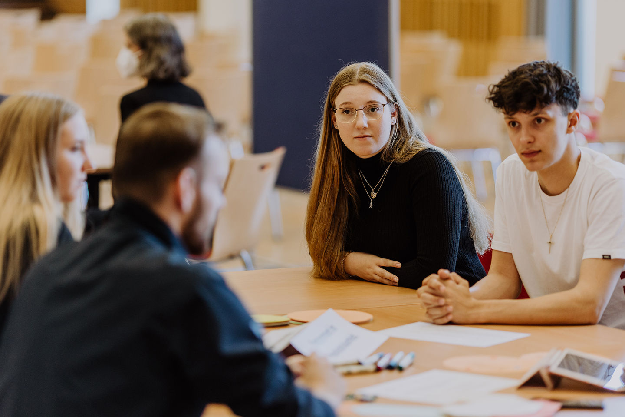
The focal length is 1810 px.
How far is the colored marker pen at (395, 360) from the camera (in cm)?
323.7
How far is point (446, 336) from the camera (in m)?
3.40
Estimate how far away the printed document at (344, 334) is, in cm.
333.1
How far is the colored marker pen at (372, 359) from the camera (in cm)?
324.6
